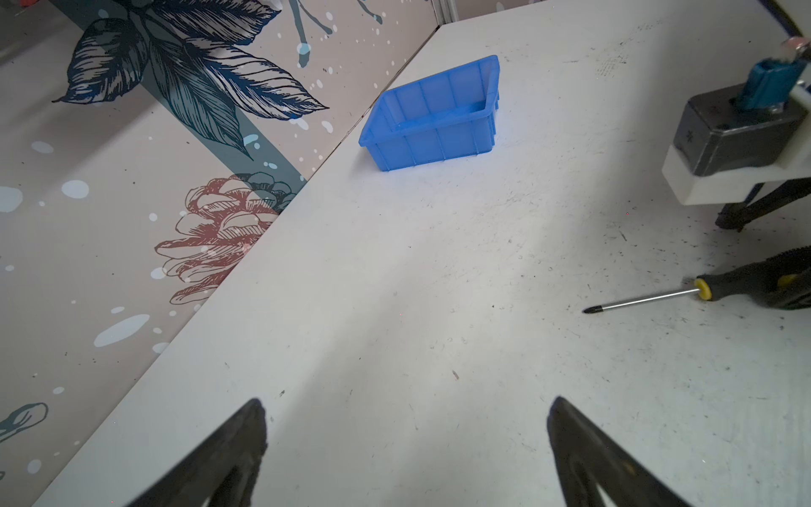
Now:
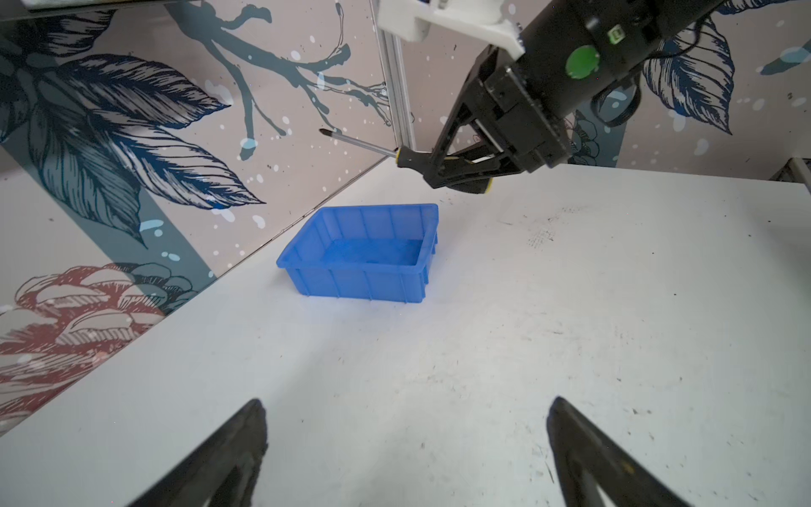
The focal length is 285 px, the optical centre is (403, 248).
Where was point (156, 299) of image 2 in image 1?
[269, 202]
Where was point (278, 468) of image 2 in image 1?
[400, 275]
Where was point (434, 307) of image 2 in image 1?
[504, 150]
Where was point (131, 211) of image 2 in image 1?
[234, 128]
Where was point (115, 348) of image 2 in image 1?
[253, 241]
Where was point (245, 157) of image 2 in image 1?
[303, 64]
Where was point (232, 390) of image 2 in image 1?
[350, 242]
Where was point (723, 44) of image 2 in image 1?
out of view
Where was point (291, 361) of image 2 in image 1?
[389, 215]
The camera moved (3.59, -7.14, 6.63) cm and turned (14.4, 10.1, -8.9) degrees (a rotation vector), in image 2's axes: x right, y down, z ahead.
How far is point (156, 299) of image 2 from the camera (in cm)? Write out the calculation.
Match in image 1: (269, 202)
Lens distortion: small
Corrected for the turn = (269, 202) rotated by (-14.4, -10.1, 8.9) degrees = (209, 247)
Disparity in x = 209 − 156 = 53 px
Pixels from centre = 209 − 403 = -194 px
Depth = (focal length × move right − pixels from centre × move ahead) / disparity = (285 × 3.59 − (-194) × 6.63) / 53 = (1023.15 − (-1286.22)) / 53 = 2309.37 / 53 = 43.6 cm
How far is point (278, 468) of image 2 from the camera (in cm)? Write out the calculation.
Match in image 1: (400, 275)
Lens distortion: small, but non-square pixels can throw off triangulation
Depth ≈ 24.3 cm
